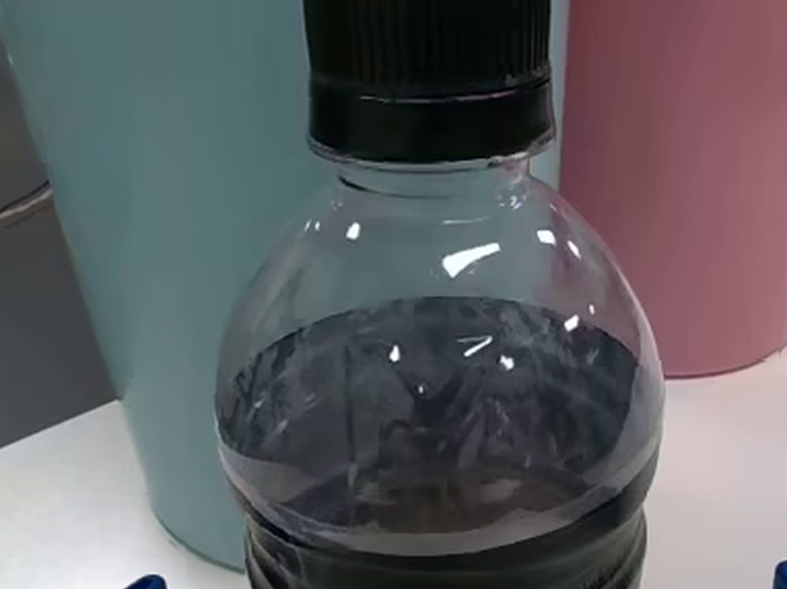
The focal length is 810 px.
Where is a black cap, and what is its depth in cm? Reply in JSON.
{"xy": [398, 52], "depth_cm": 9.0}
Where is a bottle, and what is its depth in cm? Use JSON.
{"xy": [441, 439], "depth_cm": 9.9}
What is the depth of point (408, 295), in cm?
10.1
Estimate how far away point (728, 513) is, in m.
0.279
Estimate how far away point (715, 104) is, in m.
0.283
